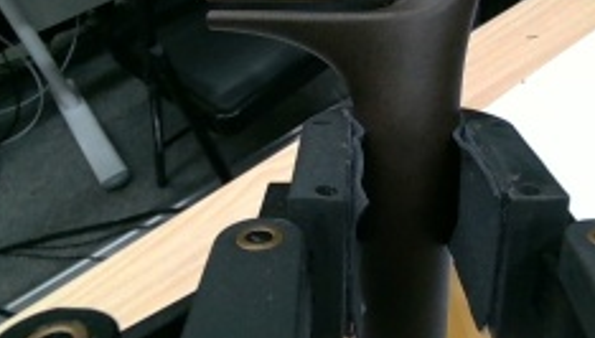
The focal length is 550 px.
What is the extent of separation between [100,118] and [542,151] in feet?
4.599

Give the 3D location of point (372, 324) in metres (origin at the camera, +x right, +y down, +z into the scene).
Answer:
(0.015, 0.030, 0.105)

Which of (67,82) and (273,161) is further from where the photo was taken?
(67,82)

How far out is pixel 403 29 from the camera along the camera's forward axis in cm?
9.1

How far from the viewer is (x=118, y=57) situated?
1.009 metres

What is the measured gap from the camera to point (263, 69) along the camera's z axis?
866 millimetres

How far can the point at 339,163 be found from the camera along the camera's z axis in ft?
0.283

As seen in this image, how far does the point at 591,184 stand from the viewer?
1.084 ft

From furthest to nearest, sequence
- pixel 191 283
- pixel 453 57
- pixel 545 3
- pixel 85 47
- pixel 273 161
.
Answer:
pixel 85 47, pixel 545 3, pixel 273 161, pixel 191 283, pixel 453 57

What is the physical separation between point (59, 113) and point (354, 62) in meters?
1.671

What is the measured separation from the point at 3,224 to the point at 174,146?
41.6cm

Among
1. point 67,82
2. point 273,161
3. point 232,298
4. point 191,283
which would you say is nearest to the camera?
point 232,298

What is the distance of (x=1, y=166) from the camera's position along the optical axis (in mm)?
1509

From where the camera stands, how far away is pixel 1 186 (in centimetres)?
145.3

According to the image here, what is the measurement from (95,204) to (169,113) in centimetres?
27.8

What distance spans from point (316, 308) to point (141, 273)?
0.327 meters

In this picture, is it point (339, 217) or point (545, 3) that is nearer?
point (339, 217)

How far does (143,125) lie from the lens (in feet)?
4.961

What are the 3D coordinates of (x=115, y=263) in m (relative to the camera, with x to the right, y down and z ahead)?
(-0.123, 0.065, 0.400)

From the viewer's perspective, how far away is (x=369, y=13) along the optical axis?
0.093 meters

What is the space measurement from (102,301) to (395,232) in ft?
1.057

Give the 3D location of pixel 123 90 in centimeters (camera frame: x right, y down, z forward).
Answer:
(-48.9, -22.6, 163.9)
